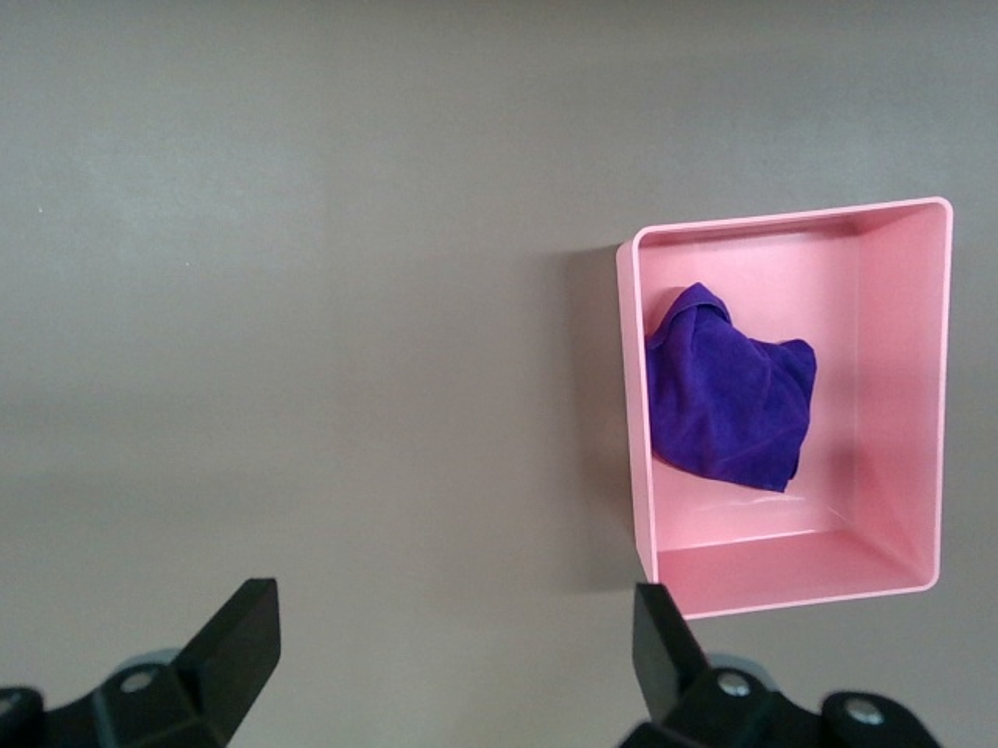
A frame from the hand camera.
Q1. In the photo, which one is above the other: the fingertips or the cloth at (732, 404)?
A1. The cloth at (732, 404) appears above the fingertips in the photo.

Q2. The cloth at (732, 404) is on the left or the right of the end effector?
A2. Right, judging by the image.

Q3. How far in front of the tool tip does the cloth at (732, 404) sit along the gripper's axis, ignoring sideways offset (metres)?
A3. The cloth at (732, 404) is 0.372 m ahead.

